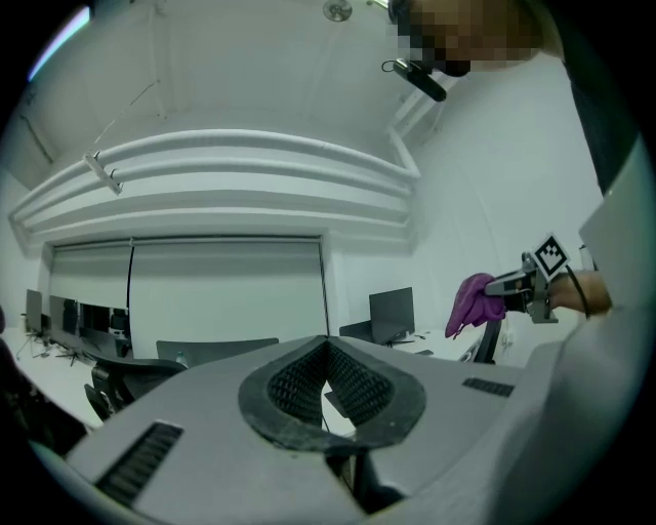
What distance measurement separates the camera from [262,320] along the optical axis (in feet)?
3.661

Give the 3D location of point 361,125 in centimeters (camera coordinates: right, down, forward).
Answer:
(44.9, -177.4, 160.0)

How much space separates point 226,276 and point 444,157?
2.415 meters

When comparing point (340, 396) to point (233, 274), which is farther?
point (233, 274)

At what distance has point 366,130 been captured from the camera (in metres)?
1.668

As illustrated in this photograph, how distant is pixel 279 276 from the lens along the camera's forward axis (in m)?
1.250

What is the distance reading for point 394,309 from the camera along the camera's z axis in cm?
110.9

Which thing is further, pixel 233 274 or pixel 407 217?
pixel 407 217

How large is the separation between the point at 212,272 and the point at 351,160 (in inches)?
50.68

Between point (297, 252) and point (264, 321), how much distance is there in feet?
2.106

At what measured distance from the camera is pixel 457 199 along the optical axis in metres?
1.185

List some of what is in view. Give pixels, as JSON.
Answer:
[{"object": "cloth", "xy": [472, 304]}]

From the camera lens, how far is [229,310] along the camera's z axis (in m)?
1.039

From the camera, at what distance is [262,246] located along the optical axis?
1258 millimetres

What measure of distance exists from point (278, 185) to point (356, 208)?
2.439 feet

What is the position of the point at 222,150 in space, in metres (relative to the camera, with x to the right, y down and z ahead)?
(-0.923, -0.991, 1.038)

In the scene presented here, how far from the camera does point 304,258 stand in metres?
1.370
